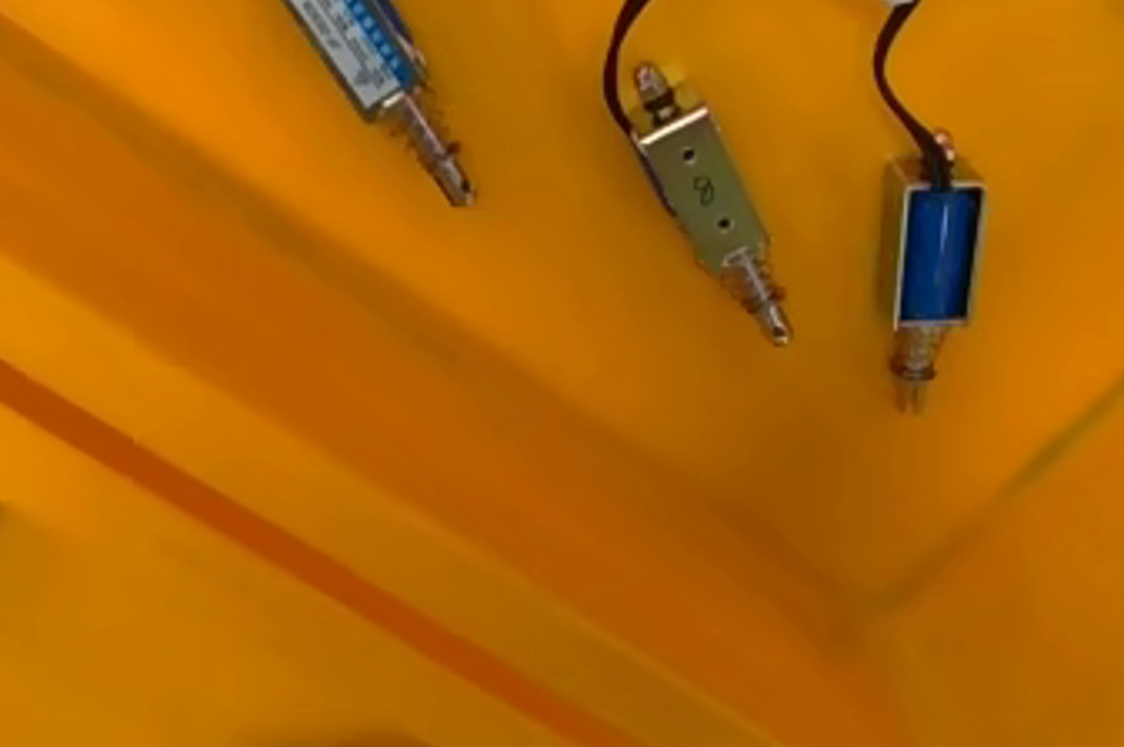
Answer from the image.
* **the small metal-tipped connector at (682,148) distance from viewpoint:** 23.2cm.
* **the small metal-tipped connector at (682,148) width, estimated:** 1.3cm.
